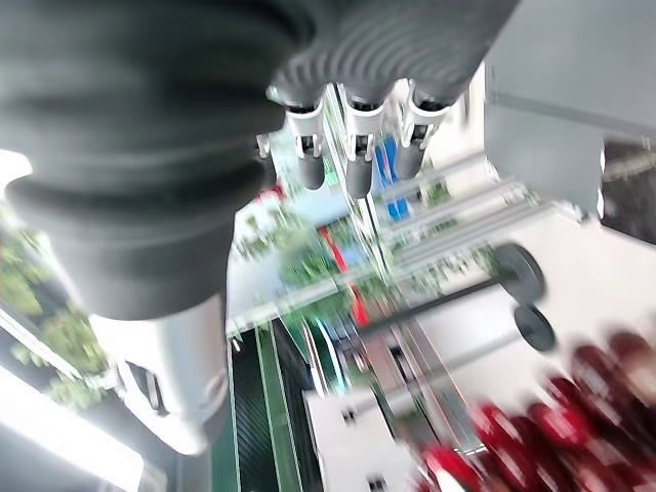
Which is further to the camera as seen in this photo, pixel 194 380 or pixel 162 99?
pixel 194 380

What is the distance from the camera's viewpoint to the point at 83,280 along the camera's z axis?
2.53 inches

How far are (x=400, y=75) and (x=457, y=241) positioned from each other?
1133mm

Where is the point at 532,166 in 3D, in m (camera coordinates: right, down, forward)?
(0.425, -0.183, 0.634)

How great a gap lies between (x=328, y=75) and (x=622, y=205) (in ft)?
1.98

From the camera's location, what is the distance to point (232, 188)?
0.06 meters

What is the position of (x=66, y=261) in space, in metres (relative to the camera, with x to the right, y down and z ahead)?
(-0.048, 0.000, 0.062)

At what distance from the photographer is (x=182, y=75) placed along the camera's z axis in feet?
0.15

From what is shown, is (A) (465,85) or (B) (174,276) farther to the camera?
(A) (465,85)

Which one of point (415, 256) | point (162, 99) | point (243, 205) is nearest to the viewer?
point (162, 99)

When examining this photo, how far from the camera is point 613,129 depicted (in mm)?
448

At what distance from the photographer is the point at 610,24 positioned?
1.294ft

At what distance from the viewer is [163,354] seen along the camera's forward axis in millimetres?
75

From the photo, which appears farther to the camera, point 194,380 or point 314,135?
point 314,135

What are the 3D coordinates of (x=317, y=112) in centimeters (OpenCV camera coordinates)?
(0.1, -6.2, 13.4)

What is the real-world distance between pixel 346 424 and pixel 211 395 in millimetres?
1487

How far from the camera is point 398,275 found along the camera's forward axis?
114.3cm

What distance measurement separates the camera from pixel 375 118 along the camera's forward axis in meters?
0.13

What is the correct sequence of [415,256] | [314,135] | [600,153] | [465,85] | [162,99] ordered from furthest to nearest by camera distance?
[415,256]
[600,153]
[314,135]
[465,85]
[162,99]

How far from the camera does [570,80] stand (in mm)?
485

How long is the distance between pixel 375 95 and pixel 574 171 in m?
0.61

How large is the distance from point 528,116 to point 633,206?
242mm

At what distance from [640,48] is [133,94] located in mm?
570
